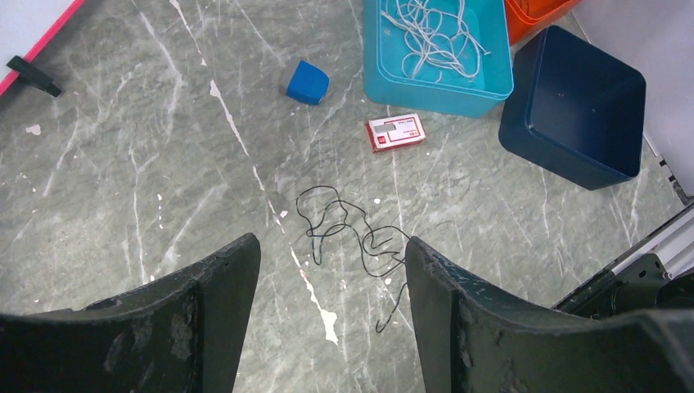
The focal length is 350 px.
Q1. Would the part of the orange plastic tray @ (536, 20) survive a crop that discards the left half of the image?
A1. yes

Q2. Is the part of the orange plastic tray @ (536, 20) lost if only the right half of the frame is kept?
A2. no

